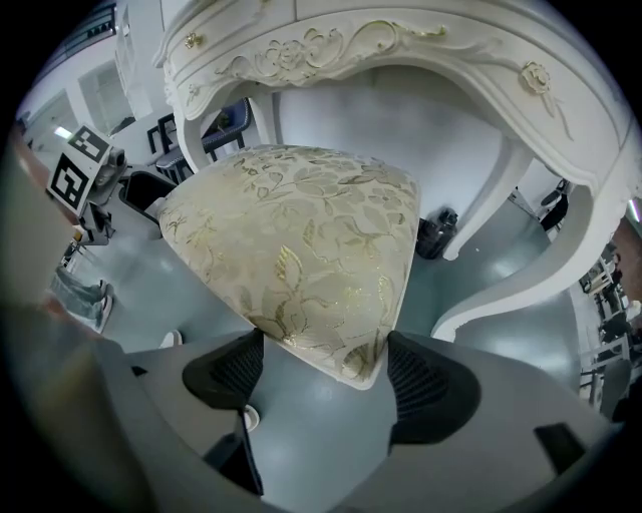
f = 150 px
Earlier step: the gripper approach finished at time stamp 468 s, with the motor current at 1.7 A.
### Depth reading at pixel (327, 343) in cm? A rough figure will do. Reply in plain English.
Somewhere near 7 cm.

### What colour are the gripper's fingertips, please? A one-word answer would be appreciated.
Black

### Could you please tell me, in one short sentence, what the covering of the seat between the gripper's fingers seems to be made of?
It seems to be made of fabric with a shiny floral pattern.

### is pixel (318, 124) nearer to camera compared to pixel (359, 344)
No

### Find the depth of the stool at (300, 240). Use cm. A rough figure will do. Reply in plain English.
Roughly 10 cm from the viewpoint.

### Can you tell how far pixel (258, 242) is from the camera in cm? A rough figure will do. Reply in plain English.
Approximately 10 cm.

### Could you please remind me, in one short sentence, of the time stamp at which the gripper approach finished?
The gripper approach finished at time stamp 468 s.

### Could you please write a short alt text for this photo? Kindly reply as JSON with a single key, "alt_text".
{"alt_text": "Wide-angle view of black gripper fingers at a floral-patterned seat cushion, in front of an ornate white table with curved legs."}

